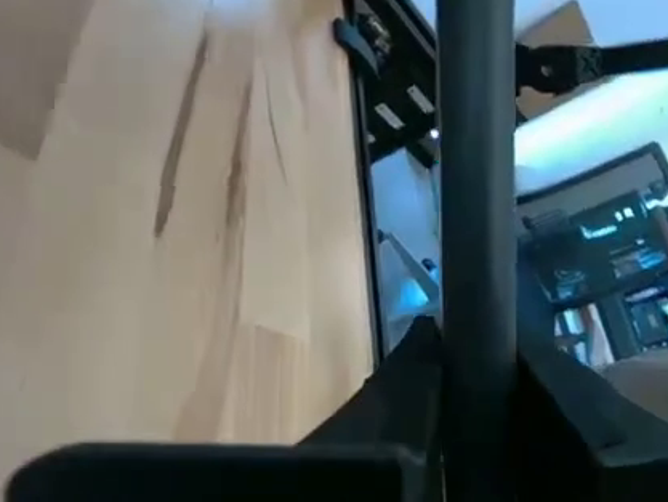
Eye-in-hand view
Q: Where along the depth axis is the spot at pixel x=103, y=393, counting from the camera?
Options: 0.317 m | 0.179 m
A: 0.179 m
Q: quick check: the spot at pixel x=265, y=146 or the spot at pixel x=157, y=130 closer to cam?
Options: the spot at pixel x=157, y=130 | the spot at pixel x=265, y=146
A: the spot at pixel x=157, y=130
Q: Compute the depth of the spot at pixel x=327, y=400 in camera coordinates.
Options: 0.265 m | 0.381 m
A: 0.265 m
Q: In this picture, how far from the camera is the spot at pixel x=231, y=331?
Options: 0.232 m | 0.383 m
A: 0.232 m
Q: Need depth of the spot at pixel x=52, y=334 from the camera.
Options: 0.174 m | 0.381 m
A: 0.174 m
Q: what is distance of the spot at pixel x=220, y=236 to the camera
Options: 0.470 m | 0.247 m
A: 0.247 m
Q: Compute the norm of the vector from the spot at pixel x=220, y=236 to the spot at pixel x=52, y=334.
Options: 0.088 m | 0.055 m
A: 0.088 m
